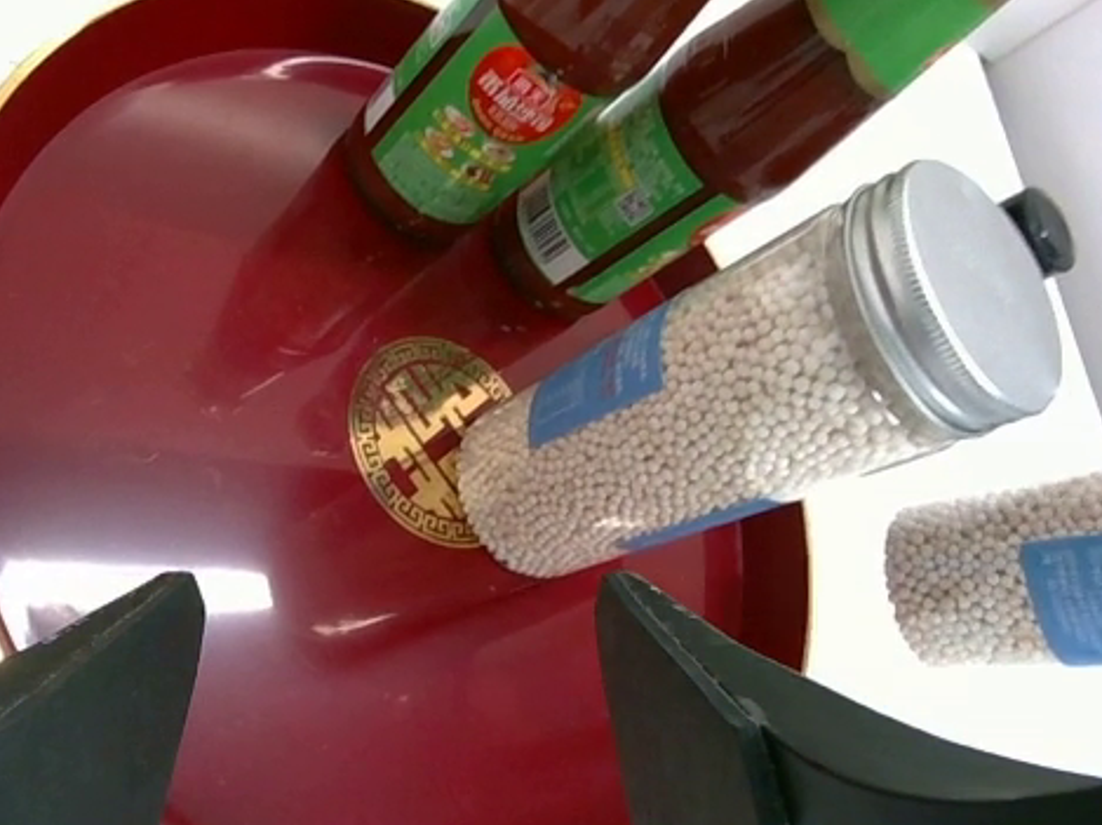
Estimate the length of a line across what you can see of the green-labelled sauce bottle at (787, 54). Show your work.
Real span ≈ 4.4 cm
Opposite edges: (749, 5), (848, 133)
Span in the image = √((848 - 749)² + (133 - 5)²) = 162 px
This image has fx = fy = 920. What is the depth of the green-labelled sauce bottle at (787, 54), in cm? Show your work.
Depth = focal length × real span / span in the image = 920 × 4.4 / 162 = 25.0 cm
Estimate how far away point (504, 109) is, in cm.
24.8
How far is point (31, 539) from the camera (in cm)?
21.1
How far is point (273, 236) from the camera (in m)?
0.275
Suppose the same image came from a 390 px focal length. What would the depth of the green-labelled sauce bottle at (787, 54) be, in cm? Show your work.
Depth = focal length × real span / span in the image = 390 × 4.4 / 162 = 10.6 cm
